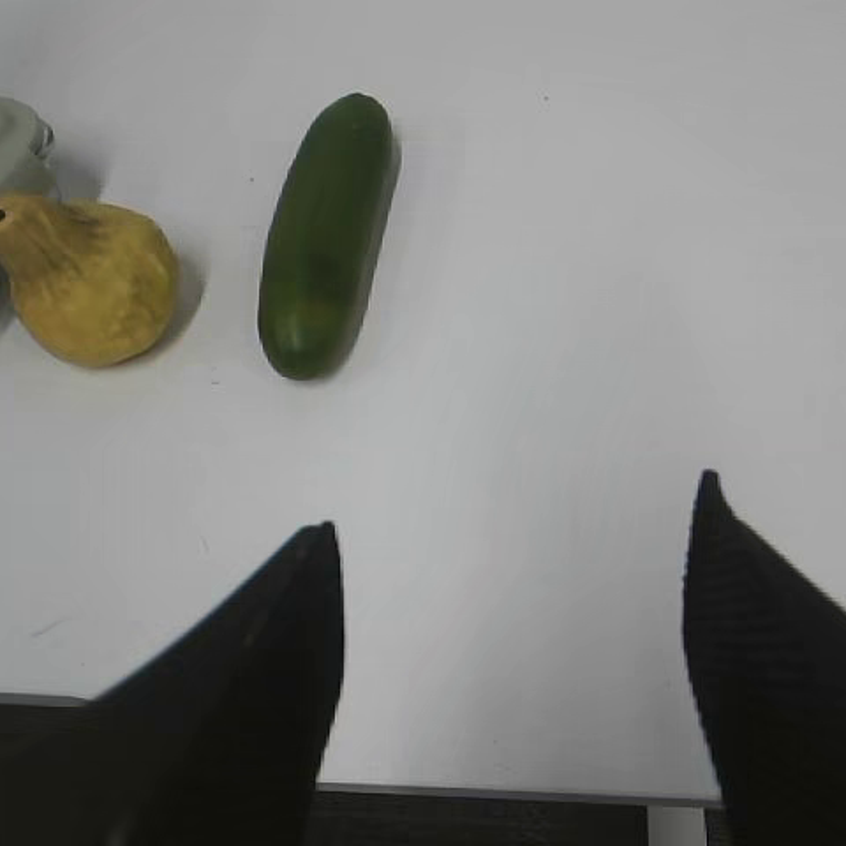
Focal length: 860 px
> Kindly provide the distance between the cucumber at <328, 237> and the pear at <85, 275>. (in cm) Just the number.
10.3
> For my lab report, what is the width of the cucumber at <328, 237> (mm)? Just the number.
55
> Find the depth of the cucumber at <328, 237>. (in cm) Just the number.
40.4
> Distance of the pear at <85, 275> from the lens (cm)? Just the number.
36.3
